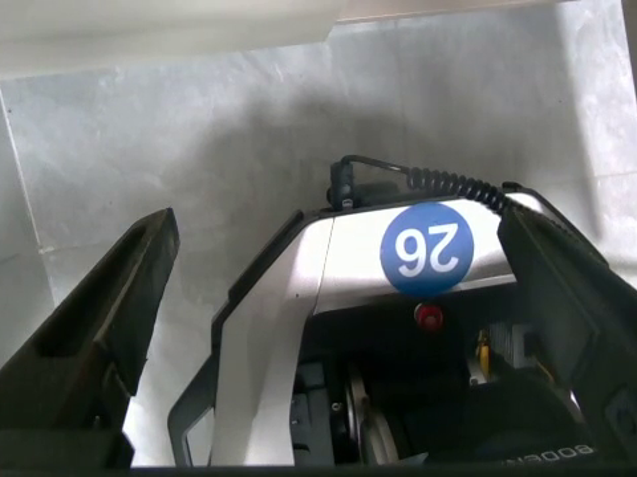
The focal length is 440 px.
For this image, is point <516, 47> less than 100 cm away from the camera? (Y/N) Y
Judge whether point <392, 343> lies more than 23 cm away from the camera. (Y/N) Y
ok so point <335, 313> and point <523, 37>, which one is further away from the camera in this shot point <523, 37>
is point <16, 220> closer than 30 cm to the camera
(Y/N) N
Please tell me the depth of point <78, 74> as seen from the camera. 54.4 cm
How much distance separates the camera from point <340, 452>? 51.7 cm
